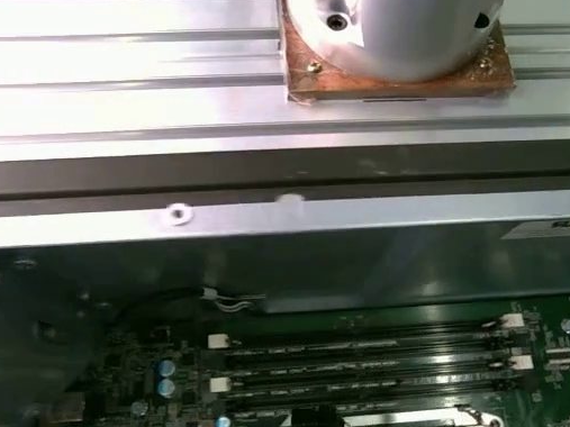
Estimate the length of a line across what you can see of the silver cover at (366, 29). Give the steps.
True span ≈ 12.4 cm
Edge pixels: (298, 29), (490, 29)
Span in the image = 490 - 298 = 192 px
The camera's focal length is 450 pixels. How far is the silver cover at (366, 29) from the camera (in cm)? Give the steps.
Depth = focal length * true span / span in the image = 450 * 12.4 / 192 = 29.1 cm
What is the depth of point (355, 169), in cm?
9.4
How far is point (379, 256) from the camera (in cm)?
15.7
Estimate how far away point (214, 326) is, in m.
0.231
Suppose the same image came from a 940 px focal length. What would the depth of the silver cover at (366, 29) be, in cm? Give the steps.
Depth = focal length * true span / span in the image = 940 * 12.4 / 192 = 60.7 cm
